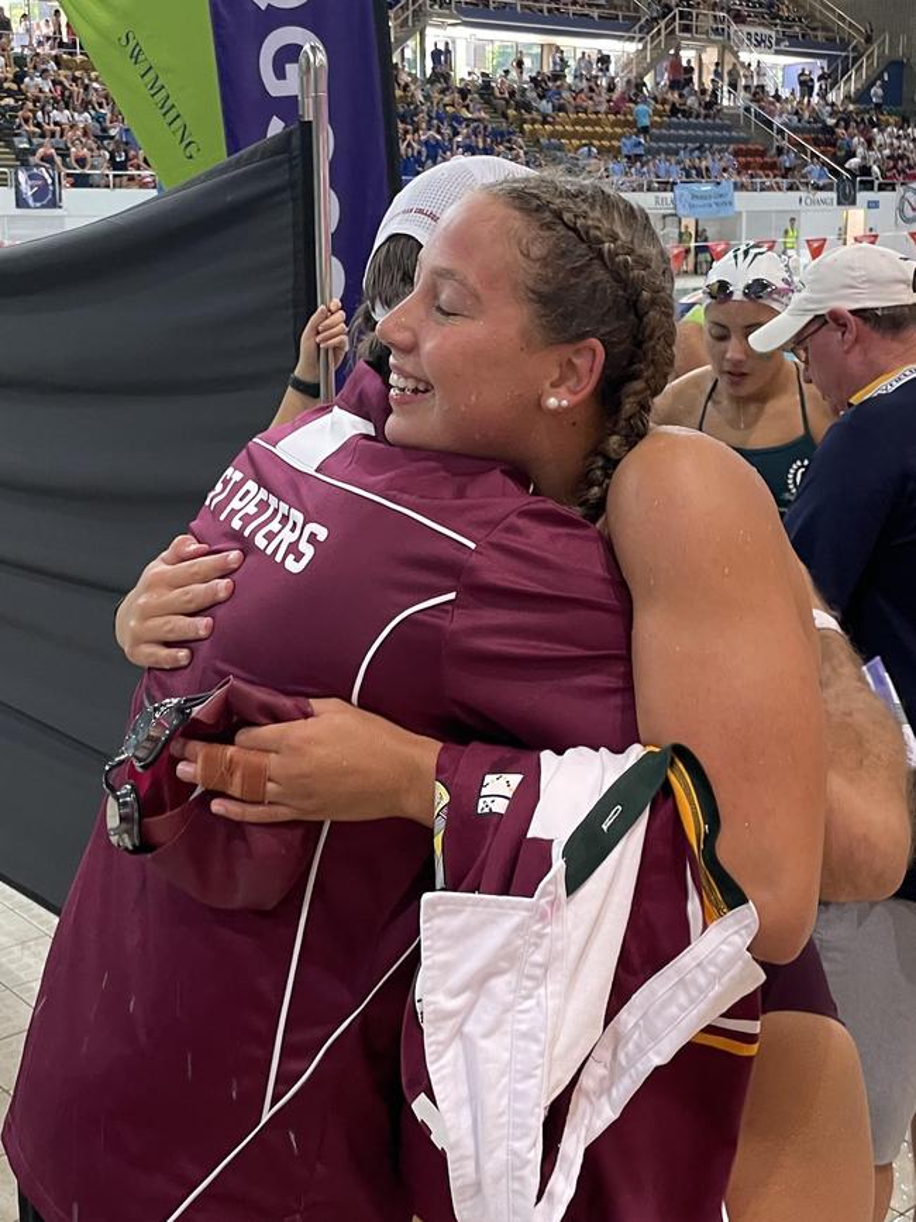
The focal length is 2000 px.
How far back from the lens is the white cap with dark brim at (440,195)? 193.2 cm
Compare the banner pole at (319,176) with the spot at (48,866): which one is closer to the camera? The banner pole at (319,176)
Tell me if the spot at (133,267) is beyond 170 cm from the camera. Yes
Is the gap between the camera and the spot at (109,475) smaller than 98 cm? No
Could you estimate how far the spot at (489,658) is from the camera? 141.5 cm
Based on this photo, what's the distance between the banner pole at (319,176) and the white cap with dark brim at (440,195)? 12.7 cm
